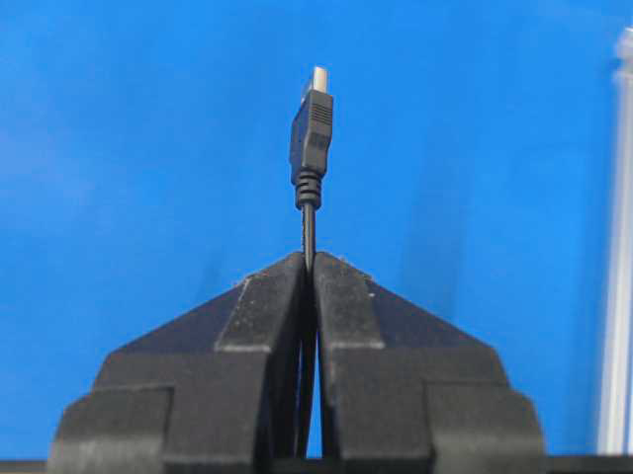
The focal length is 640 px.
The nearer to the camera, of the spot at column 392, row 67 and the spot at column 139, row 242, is the spot at column 139, row 242.
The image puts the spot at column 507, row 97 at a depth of 28.7 centimetres.
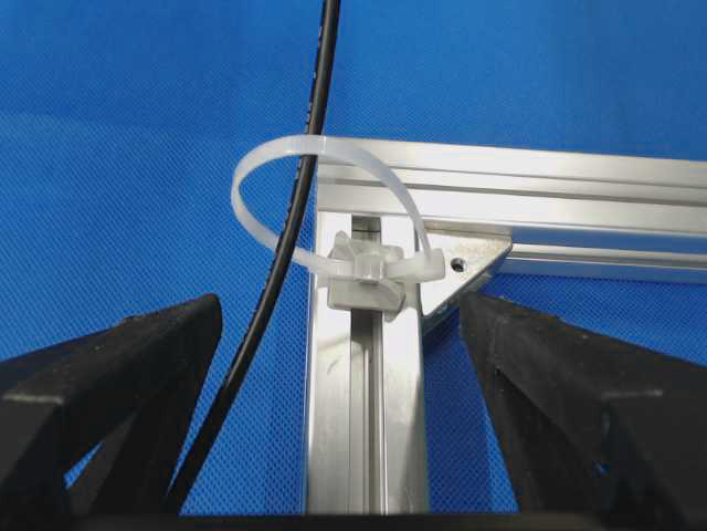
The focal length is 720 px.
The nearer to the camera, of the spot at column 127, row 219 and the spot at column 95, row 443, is the spot at column 95, row 443.
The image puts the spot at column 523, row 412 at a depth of 12.8 centimetres.
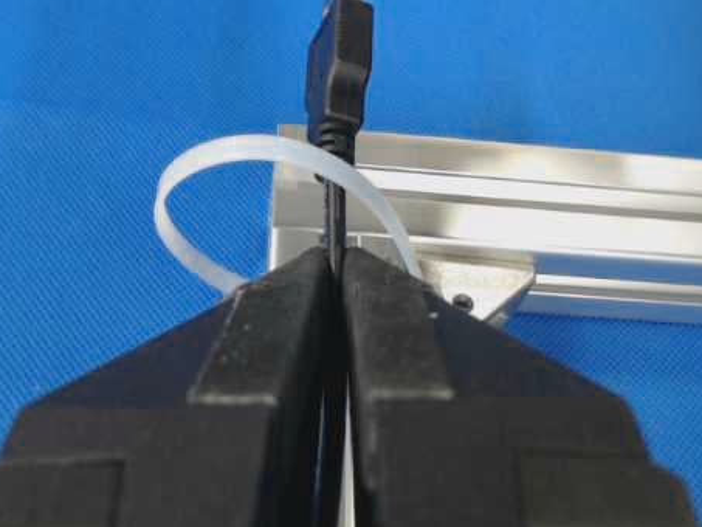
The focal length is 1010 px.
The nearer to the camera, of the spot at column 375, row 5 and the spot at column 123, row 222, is the spot at column 123, row 222.
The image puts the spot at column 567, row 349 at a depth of 23.6 centimetres.
